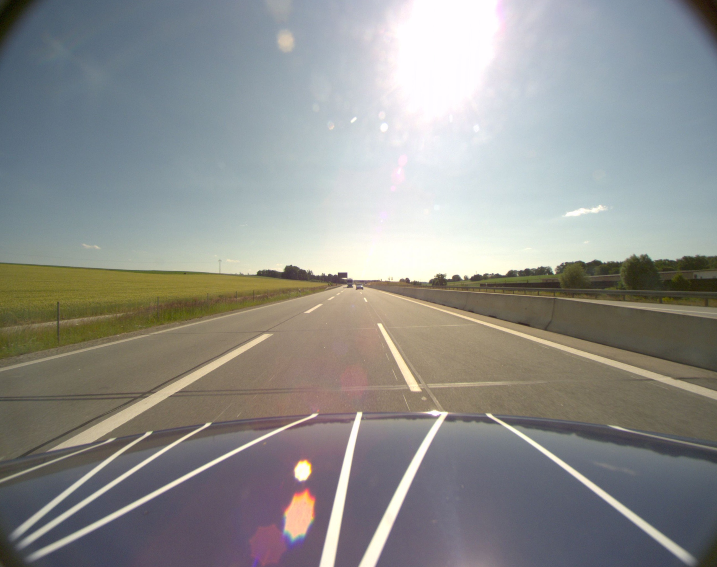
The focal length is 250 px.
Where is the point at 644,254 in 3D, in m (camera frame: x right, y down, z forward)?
(64.74, -7.23, 57.34)

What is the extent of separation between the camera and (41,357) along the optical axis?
686 cm

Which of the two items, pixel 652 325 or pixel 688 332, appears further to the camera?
pixel 652 325

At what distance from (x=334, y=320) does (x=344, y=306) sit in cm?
660

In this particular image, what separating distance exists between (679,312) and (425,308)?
38.0ft

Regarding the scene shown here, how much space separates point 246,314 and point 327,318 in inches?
242

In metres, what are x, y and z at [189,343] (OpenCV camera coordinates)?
(-5.25, 1.75, 7.76)

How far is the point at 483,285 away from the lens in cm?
4022

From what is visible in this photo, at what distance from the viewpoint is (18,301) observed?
21155mm

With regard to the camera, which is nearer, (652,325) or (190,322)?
(652,325)

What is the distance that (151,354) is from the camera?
256 inches

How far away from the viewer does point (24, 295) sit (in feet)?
85.9

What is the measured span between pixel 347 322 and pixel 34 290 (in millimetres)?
45628

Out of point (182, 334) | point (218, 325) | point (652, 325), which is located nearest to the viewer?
point (652, 325)

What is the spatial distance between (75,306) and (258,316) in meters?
20.0

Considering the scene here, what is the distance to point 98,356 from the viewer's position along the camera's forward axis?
255 inches

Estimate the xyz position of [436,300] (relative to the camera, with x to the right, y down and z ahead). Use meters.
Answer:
(5.64, 1.06, 18.45)

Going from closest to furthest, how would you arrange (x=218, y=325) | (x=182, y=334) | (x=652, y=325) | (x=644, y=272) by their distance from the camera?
(x=652, y=325), (x=182, y=334), (x=218, y=325), (x=644, y=272)

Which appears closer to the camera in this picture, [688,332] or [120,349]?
[688,332]

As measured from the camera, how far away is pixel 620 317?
564 cm

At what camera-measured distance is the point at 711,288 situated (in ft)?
163

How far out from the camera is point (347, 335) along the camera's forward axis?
26.4ft

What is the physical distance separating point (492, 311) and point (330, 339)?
24.4ft
